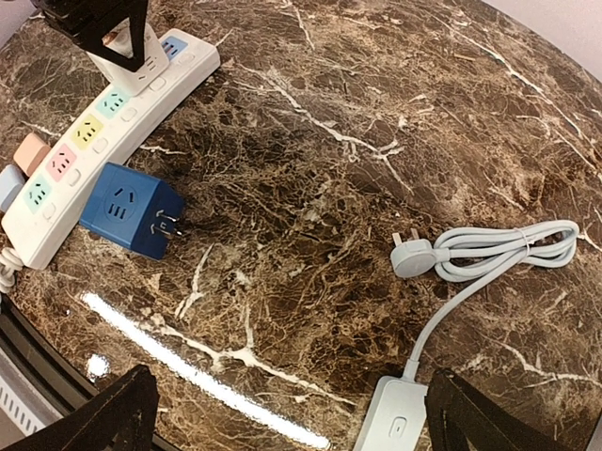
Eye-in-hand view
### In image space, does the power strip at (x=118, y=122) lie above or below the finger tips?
In the 2D image, the power strip at (x=118, y=122) is above the finger tips.

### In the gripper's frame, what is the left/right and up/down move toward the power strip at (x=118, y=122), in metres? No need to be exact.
It's 0.17 metres to the left and 0.06 metres up in the gripper's frame.

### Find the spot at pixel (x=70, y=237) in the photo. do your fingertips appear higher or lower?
The fingertips are lower in the photo.

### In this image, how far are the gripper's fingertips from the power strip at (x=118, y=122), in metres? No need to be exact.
Looks like 0.30 metres.

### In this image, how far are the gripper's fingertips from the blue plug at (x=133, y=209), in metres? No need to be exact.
Looks like 0.19 metres.

